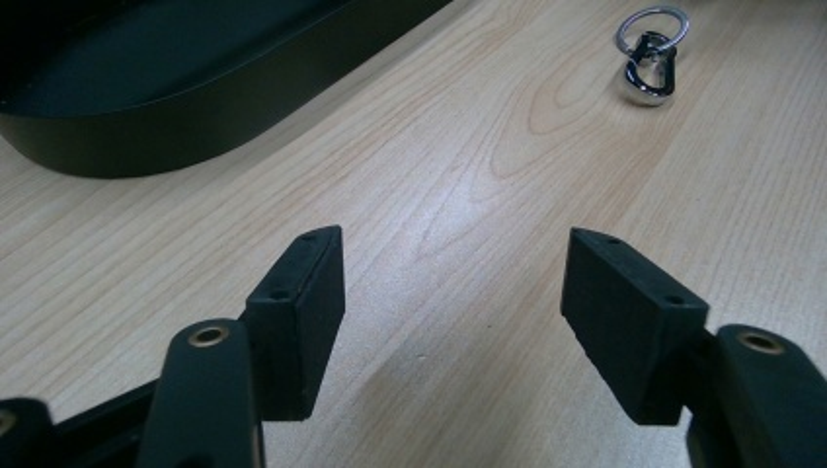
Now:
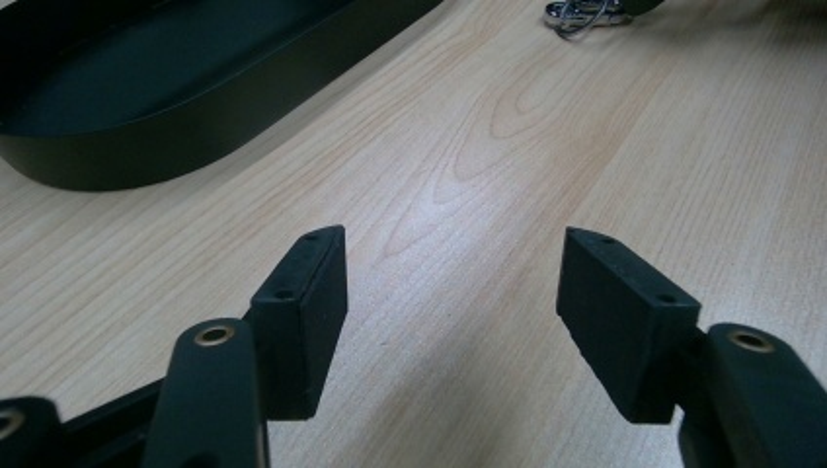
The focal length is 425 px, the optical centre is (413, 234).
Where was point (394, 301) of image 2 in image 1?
[430, 308]
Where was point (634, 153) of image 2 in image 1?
[685, 153]
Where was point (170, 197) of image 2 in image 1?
[185, 187]
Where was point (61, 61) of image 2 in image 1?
[69, 37]
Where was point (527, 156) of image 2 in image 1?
[569, 154]
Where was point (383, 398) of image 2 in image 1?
[419, 417]
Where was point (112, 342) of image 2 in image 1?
[121, 343]
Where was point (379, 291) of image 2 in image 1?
[413, 296]
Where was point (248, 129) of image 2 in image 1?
[269, 116]
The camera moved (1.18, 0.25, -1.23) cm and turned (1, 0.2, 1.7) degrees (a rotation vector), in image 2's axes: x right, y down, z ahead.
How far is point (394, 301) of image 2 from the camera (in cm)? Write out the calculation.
In image 1: (430, 308)
Lens distortion: small
With the camera's turn undone = (430, 308) rotated by (-1, -0.2, -1.7) degrees = (431, 315)
Shift in x = 431 - 394 = 37 px
Pixels from centre = 431 - 413 = 18 px
Depth = (focal length * move right - pixels from centre * move ahead) / shift = (425 * 1.18 - 18 * (-1.23)) / 37 = (501.5 - (-22.14)) / 37 = 523.64 / 37 = 14.2 cm
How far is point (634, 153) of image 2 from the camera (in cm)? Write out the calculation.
In image 1: (685, 153)
Lens distortion: small
With the camera's turn undone = (685, 153) rotated by (-1, -0.2, -1.7) degrees = (680, 153)
Shift in x = 680 - 634 = 46 px
Pixels from centre = 680 - 413 = 267 px
Depth = (focal length * move right - pixels from centre * move ahead) / shift = (425 * 1.18 - 267 * (-1.23)) / 46 = (501.5 - (-328.41)) / 46 = 829.91 / 46 = 18.0 cm
